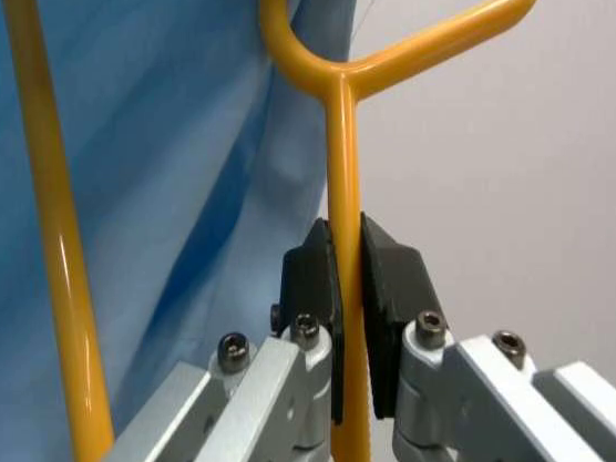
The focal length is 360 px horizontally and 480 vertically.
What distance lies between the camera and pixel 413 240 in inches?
20.07

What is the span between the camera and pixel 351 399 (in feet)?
0.389

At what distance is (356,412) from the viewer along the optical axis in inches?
4.67

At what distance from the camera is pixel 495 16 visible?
5.90 inches

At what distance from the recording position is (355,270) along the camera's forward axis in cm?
12.4
